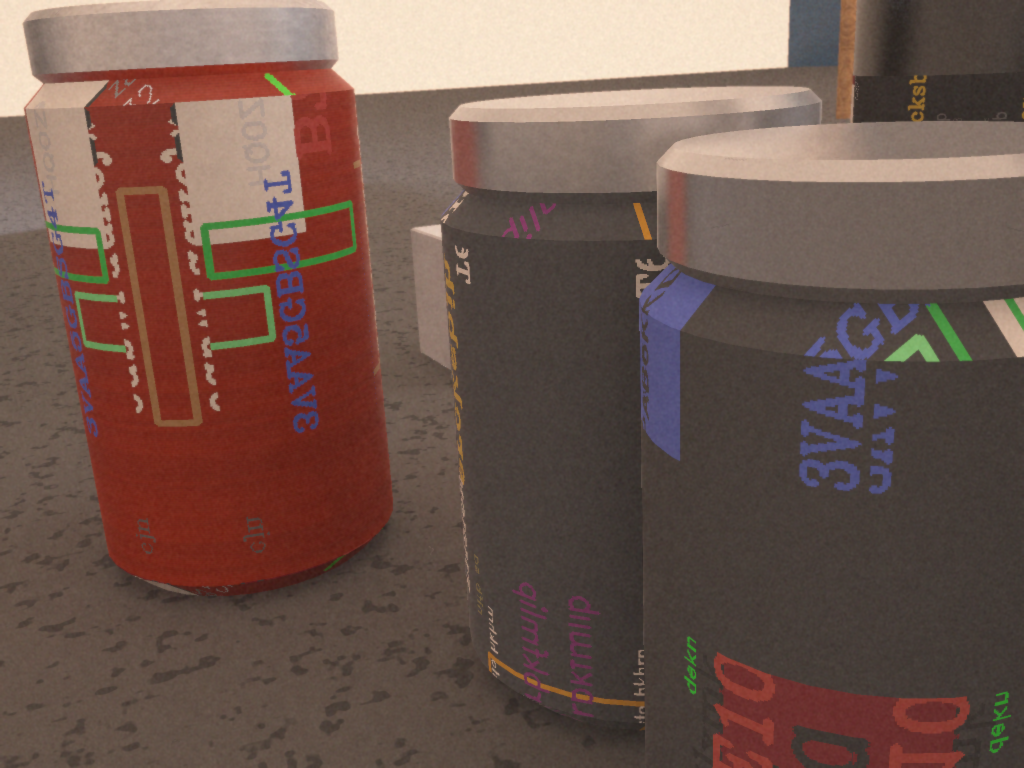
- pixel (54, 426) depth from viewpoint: 0.38 m.
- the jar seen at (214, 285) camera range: 0.22 m.
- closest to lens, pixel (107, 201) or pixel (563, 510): Pixel (563, 510).
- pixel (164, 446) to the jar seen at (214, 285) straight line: 0.04 m.
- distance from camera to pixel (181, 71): 0.21 m.
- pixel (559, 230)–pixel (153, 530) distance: 0.13 m.
